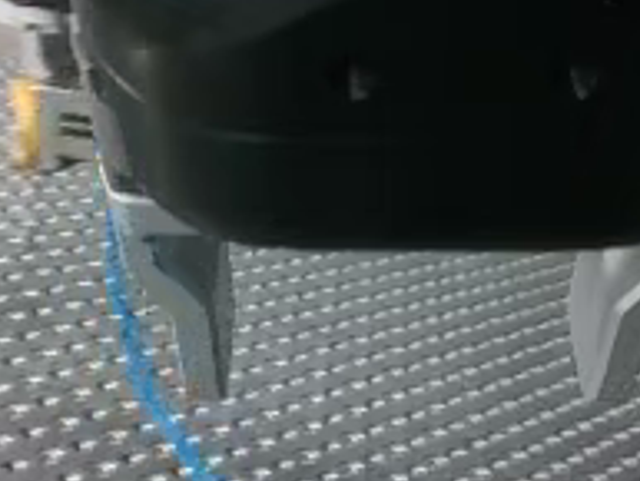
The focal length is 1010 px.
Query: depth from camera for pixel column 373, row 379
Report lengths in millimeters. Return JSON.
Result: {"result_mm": 497}
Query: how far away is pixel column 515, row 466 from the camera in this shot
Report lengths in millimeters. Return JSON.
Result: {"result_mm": 467}
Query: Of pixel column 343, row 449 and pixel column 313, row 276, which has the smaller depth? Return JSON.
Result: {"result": "pixel column 343, row 449"}
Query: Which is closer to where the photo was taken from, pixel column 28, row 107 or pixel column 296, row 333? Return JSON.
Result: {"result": "pixel column 28, row 107"}
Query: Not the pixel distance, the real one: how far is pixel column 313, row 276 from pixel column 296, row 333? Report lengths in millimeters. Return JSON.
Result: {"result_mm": 59}
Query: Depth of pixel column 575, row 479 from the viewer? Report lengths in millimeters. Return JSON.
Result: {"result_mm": 473}
